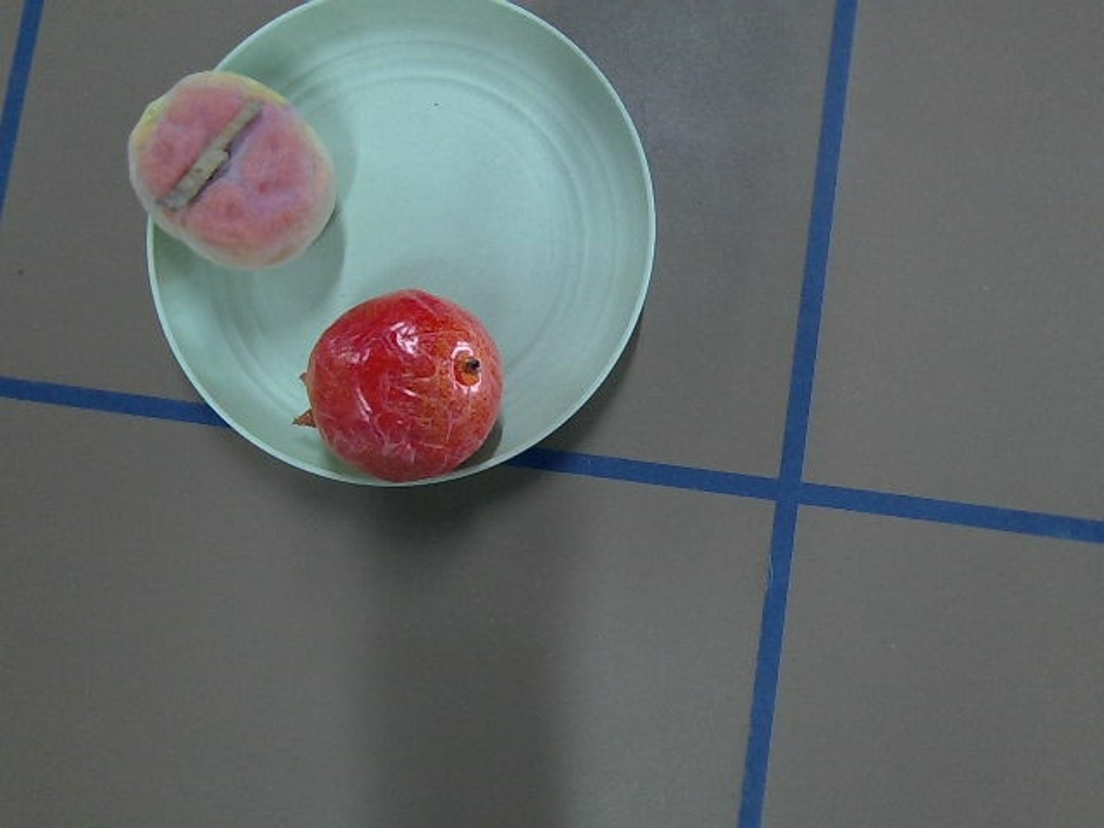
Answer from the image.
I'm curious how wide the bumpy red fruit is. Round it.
8cm

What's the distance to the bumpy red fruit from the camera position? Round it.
31cm

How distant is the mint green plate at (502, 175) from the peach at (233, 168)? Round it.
12cm

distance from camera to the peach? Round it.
32cm

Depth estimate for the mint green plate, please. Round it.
38cm

